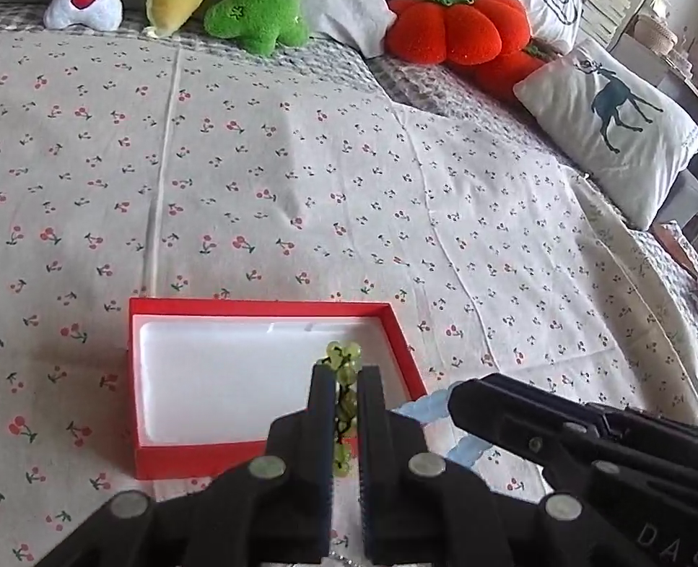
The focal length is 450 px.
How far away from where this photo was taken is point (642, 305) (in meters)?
0.510

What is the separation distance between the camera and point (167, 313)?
249 mm

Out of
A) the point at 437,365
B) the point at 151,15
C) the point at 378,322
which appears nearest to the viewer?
the point at 378,322

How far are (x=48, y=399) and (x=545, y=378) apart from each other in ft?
1.383

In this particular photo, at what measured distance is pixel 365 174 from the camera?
1.578 feet

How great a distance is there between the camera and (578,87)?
2.515ft

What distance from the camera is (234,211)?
0.370 meters

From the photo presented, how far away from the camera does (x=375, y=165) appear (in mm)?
490

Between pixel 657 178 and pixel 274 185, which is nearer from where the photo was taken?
pixel 274 185

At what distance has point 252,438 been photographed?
23.0cm

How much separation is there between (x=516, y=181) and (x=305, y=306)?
1.416 ft

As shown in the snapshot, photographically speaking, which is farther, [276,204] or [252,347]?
[276,204]

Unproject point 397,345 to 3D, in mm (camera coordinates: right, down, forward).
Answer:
(33, 43, 304)

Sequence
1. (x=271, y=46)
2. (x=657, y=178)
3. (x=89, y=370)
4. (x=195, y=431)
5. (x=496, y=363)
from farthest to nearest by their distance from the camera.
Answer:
1. (x=657, y=178)
2. (x=271, y=46)
3. (x=496, y=363)
4. (x=89, y=370)
5. (x=195, y=431)

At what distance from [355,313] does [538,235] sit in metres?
0.375

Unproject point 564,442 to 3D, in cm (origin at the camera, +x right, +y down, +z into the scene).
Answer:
(6.0, 4.5, 10.8)

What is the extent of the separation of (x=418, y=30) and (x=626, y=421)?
81.6 cm

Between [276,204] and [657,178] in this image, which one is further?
[657,178]

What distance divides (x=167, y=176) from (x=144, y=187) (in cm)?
2.7

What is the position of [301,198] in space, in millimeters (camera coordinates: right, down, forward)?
(-45, -80, 414)

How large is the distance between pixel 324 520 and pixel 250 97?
453mm

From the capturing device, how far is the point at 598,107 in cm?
75.2

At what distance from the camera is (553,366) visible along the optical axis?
42.5 cm
